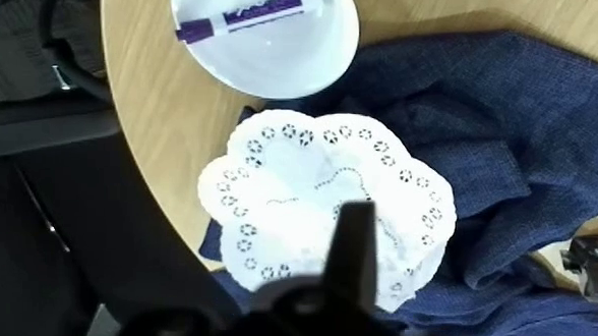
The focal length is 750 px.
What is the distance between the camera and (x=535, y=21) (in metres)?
0.61

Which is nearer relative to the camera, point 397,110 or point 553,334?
point 397,110

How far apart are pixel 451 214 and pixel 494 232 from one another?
0.09 m

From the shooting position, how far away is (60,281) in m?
1.36

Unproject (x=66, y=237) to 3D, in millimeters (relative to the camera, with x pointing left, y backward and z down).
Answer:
(387, -1373, 118)

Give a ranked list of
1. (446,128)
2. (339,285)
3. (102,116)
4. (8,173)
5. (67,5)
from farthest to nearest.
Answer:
(67,5)
(8,173)
(102,116)
(446,128)
(339,285)

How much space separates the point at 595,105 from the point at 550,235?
0.476 feet

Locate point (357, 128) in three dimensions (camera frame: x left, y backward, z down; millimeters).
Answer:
(-51, -642, -34)

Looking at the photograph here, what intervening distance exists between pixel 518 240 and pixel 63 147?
78.6 centimetres

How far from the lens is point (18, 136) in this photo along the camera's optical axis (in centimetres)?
118.8

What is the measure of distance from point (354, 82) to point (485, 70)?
120 millimetres

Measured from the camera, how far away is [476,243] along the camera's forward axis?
728 mm

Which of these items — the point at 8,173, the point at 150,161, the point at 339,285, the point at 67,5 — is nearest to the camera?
the point at 339,285

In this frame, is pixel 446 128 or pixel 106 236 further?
pixel 106 236

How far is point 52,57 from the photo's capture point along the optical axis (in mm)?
1237

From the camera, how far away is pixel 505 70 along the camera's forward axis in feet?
2.07

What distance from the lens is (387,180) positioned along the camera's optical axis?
66.8 cm

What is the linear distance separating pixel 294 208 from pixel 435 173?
0.438ft

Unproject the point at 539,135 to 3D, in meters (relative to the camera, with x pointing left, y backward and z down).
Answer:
(-0.220, -0.661, -0.029)

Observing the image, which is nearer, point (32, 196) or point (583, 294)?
point (583, 294)

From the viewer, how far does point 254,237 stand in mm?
701

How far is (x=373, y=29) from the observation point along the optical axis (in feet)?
2.13

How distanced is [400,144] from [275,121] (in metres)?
0.11
